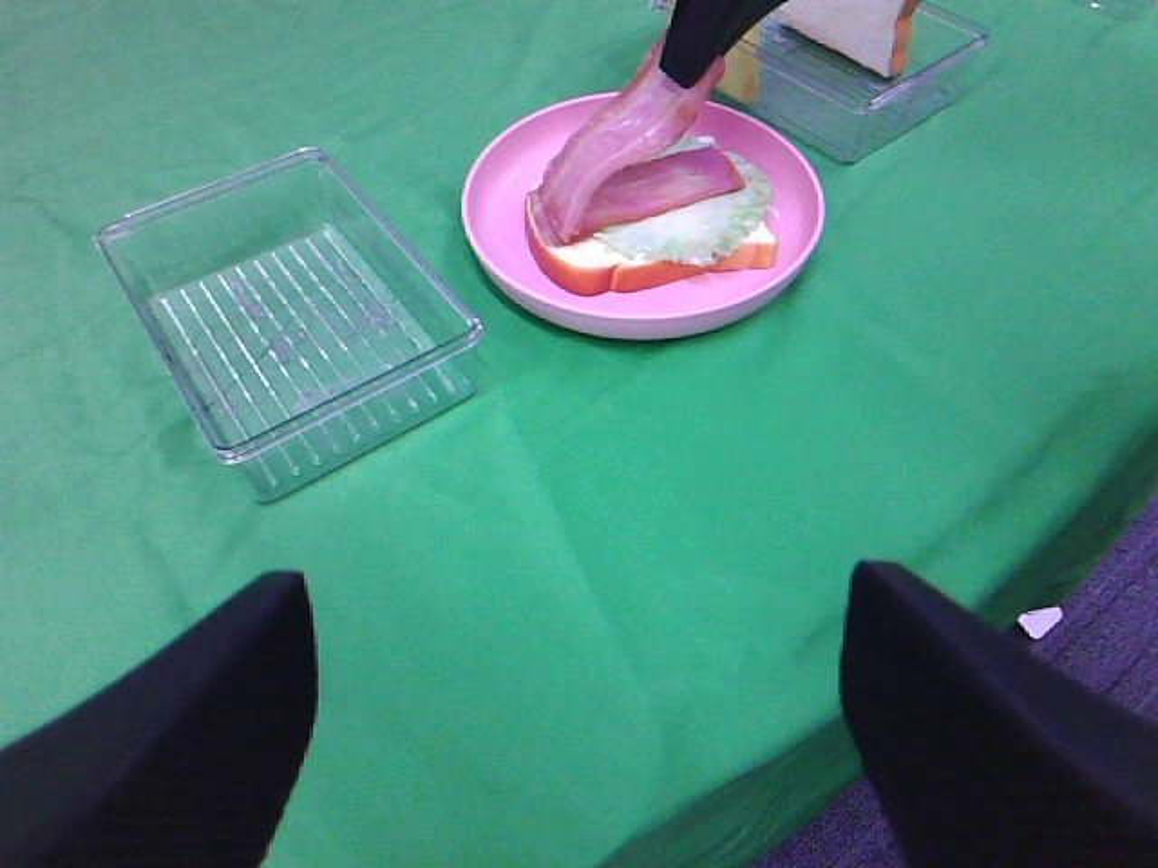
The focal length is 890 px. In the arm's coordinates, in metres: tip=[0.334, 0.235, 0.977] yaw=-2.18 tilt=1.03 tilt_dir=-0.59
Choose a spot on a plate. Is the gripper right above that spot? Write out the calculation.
Plate: at (693, 306)
Going straight down, the gripper lands: below the image
Gap right in the image ≈ 0.066 m
Gap up in the image ≈ 0.296 m
Image right, in the arm's axes = (cos(yaw), sin(yaw)) = (cos(-2.18), sin(-2.18)) = (-0.572, -0.820)
Image up, in the arm's axes = (-sin(yaw), cos(yaw)) = (0.820, -0.572)
Move = gap right × image right + gap up × image up = 0.066 × (-0.572, -0.820) + 0.296 × (0.820, -0.572) = (0.205, -0.223) m
New position = tip + move = (0.334, 0.235) + (0.205, -0.223) = (0.539, 0.012) m
Distance to move = √(0.205² + (-0.223)²) = 0.303 m
Lined up (within 0.02 m)? 0.303 ≥ 0.02, so no
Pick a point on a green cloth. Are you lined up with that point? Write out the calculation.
Green cloth: at (576, 586)
Going straight down, the gripper lands: below the image
Gap right in the image ≈ 0.001 m
Gap up in the image ≈ 0.128 m
Image right, in the arm's axes = (cos(yaw), sin(yaw)) = (cos(-2.18), sin(-2.18)) = (-0.572, -0.820)
Image up, in the arm's axes = (-sin(yaw), cos(yaw)) = (0.820, -0.572)
Move = gap right × image right + gap up × image up = 0.001 × (-0.572, -0.820) + 0.128 × (0.820, -0.572) = (0.104, -0.074) m
New position = tip + move = (0.334, 0.235) + (0.104, -0.074) = (0.438, 0.161) m
Distance to move = √(0.104² + (-0.074)²) = 0.128 m
Lined up (within 0.02 m)? 0.128 ≥ 0.02, so no
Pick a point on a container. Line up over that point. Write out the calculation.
Container: at (308, 335)
Going straight down, the gripper lands: below the image
Gap right in the image ≈ -0.148 m
Gap up in the image ≈ 0.285 m
Image right, in the arm's axes = (cos(yaw), sin(yaw)) = (cos(-2.18), sin(-2.18)) = (-0.572, -0.820)
Image up, in the arm's axes = (-sin(yaw), cos(yaw)) = (0.820, -0.572)
Move = gap right × image right + gap up × image up = -0.148 × (-0.572, -0.820) + 0.285 × (0.820, -0.572) = (0.318, -0.042) m
New position = tip + move = (0.334, 0.235) + (0.318, -0.042) = (0.652, 0.193) m
Distance to move = √(0.318² + (-0.042)²) = 0.321 m
Lined up before moving (within 0.02 m)? 0.321 ≥ 0.02, so no
